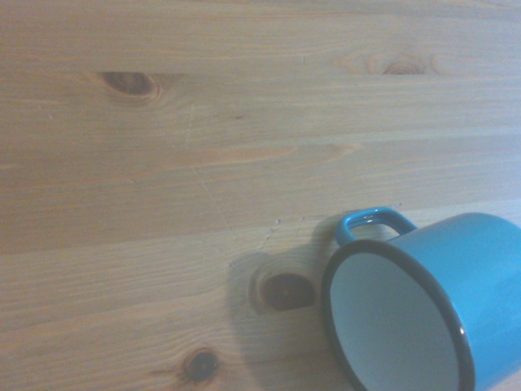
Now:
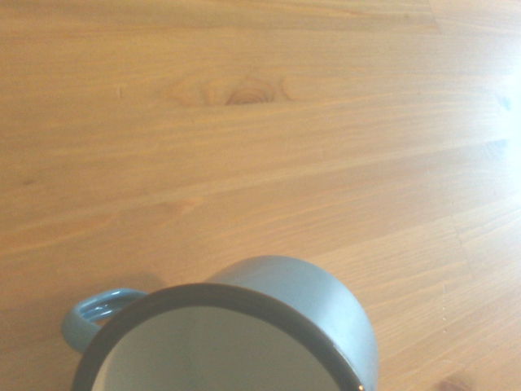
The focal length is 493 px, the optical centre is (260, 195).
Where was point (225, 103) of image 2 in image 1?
[382, 73]
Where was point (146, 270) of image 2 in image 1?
[316, 191]
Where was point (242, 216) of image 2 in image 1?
[392, 163]
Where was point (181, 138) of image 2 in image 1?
[346, 96]
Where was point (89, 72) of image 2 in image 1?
[283, 43]
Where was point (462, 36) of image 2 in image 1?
out of view
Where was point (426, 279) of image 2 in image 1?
out of view
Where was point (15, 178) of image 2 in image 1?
[231, 114]
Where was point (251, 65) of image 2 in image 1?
[405, 44]
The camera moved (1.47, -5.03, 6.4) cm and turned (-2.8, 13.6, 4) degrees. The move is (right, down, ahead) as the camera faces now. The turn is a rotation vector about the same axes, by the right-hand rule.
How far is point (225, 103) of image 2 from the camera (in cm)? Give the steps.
Same point in image 1: (382, 73)
Lens distortion: small
With the camera's turn undone = (382, 73) rotated by (2.8, -13.6, -4) degrees = (254, 47)
Disparity in y = 47 - 103 = -56 px
Pixels from centre = 47 - 195 = -148 px
Depth = (focal length * move down - pixels from centre * move ahead) / disparity = (493 * (-5.03) - (-148) * 6.4) / (-56) = (-2479.79 - (-947.2)) / (-56) = -1532.59 / (-56) = 27.4 cm
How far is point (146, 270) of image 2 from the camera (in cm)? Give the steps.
Same point in image 1: (316, 191)
Lens distortion: small
With the camera's turn undone = (316, 191) rotated by (2.8, -13.6, -4) degrees = (197, 167)
Disparity in y = 167 - 270 = -103 px
Pixels from centre = 167 - 195 = -28 px
Depth = (focal length * move down - pixels from centre * move ahead) / disparity = (493 * (-5.03) - (-28) * 6.4) / (-103) = (-2479.79 - (-179.2)) / (-103) = -2300.59 / (-103) = 22.3 cm
